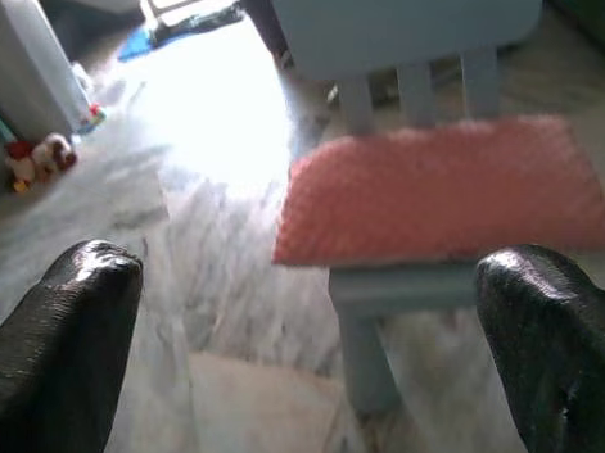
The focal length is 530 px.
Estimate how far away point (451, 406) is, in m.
0.858
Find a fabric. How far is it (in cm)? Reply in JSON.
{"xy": [460, 191], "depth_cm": 66.1}
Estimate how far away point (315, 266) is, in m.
0.707
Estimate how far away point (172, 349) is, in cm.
110.9
